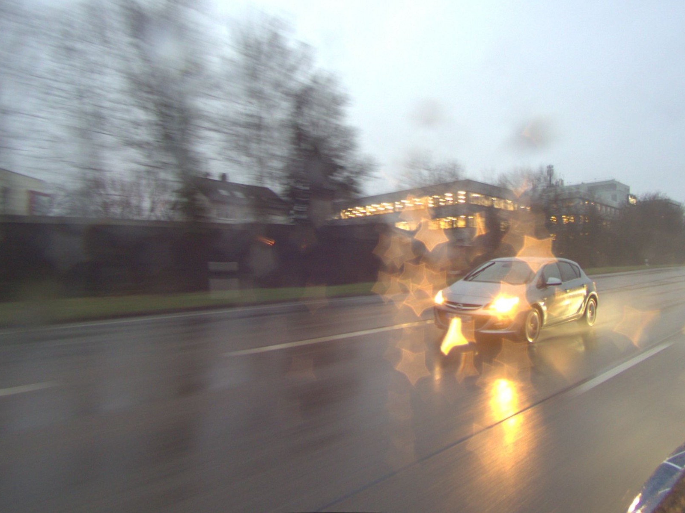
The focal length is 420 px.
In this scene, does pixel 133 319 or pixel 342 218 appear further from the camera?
pixel 342 218

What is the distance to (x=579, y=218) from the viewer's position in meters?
49.1

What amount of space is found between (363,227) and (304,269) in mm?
6006

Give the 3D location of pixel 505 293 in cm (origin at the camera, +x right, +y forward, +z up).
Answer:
(279, 734, -60)

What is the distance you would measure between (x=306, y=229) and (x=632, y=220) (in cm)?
5402

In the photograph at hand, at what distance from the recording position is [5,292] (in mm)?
12041

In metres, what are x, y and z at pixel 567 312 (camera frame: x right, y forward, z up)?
(4.26, 8.12, -1.02)

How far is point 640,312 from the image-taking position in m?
11.0

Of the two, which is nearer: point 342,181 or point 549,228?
point 342,181

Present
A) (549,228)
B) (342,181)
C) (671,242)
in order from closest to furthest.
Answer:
(342,181) → (549,228) → (671,242)

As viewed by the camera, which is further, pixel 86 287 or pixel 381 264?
pixel 381 264

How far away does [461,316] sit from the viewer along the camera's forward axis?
753cm

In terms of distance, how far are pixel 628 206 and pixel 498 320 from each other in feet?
227

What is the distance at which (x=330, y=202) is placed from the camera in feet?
71.3

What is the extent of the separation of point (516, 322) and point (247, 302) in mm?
7440

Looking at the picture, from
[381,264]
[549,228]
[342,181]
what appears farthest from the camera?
[549,228]

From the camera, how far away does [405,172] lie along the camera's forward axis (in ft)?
91.8

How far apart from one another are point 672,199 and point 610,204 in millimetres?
18182

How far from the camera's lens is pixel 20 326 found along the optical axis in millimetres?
8320

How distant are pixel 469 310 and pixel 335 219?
15.6 metres

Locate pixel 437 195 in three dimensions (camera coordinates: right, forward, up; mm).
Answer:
(7326, 32802, 4565)

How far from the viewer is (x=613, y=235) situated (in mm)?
62892

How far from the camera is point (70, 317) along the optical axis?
9.07m
